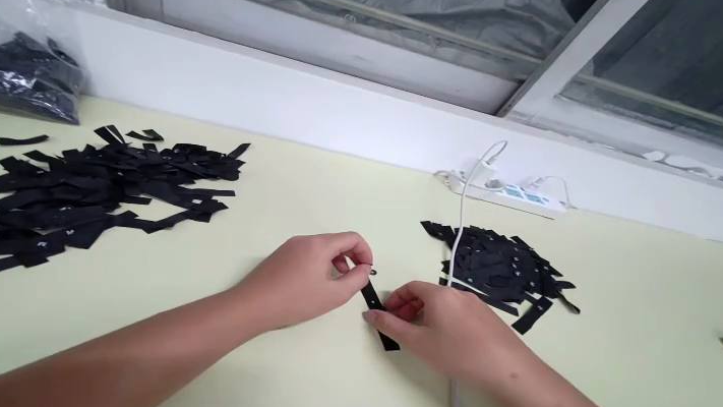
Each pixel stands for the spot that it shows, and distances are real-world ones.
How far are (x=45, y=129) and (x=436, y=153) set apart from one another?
1.929 feet

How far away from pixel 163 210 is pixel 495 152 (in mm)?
513

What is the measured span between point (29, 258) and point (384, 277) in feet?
1.053

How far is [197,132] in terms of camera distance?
48.6 centimetres

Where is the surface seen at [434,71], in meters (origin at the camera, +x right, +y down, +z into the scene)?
(0.129, -0.315, 0.633)

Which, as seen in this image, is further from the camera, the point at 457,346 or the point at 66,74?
the point at 66,74

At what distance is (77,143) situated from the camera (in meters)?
0.381

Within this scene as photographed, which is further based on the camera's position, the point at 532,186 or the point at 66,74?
the point at 532,186

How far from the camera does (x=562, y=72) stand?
0.599 meters

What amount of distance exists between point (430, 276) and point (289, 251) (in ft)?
0.646

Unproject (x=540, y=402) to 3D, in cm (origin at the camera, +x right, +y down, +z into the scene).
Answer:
(10.5, 15.6, 19.1)

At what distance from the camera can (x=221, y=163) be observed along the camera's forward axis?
0.437m

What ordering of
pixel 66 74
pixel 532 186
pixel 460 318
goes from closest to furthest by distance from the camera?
pixel 460 318
pixel 66 74
pixel 532 186

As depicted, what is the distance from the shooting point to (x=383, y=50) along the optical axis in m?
0.603

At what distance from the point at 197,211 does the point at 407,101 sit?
41.4 centimetres

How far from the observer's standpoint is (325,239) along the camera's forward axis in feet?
0.845

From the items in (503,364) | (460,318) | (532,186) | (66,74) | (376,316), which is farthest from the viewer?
(532,186)

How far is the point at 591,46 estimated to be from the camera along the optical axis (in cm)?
56.0

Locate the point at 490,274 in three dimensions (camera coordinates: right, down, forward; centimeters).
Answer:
(15.6, 11.7, 40.7)

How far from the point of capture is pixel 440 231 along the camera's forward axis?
0.467 m

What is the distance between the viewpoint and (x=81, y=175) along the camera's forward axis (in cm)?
30.5

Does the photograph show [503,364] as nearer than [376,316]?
Yes

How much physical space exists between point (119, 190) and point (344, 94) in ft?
1.239
